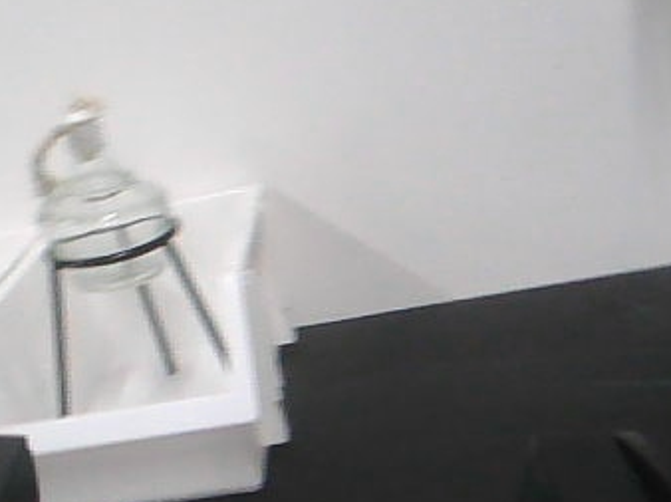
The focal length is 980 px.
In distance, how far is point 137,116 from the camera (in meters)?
0.68

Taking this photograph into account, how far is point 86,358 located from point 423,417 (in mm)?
220

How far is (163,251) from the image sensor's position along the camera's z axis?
564 millimetres

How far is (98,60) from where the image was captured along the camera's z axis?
0.66 meters

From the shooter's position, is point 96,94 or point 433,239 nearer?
point 96,94

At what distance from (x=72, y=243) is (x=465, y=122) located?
29.0 centimetres

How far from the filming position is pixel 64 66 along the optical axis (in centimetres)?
66.3

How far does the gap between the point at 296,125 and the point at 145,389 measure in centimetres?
20.8

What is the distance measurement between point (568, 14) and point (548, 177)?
0.367ft

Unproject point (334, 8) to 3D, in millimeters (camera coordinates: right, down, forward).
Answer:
(-1, -162, 657)

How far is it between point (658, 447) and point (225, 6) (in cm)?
38.0

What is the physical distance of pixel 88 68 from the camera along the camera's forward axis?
0.66 m

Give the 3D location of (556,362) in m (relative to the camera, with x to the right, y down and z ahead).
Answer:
(0.135, 0.068, 0.611)

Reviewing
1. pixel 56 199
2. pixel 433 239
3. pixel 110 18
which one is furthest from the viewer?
pixel 433 239

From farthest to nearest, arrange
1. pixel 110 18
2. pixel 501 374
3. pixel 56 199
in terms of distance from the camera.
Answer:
1. pixel 110 18
2. pixel 501 374
3. pixel 56 199

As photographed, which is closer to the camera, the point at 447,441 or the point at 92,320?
the point at 447,441

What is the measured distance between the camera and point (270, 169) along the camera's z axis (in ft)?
2.28

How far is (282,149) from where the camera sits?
69.0 centimetres

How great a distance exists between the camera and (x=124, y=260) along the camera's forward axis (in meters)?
0.55

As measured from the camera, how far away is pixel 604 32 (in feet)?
2.19

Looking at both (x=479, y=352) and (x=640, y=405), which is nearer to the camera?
(x=640, y=405)

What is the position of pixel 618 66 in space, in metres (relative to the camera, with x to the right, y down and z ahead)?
(0.190, -0.124, 0.676)

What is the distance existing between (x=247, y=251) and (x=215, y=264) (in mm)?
55
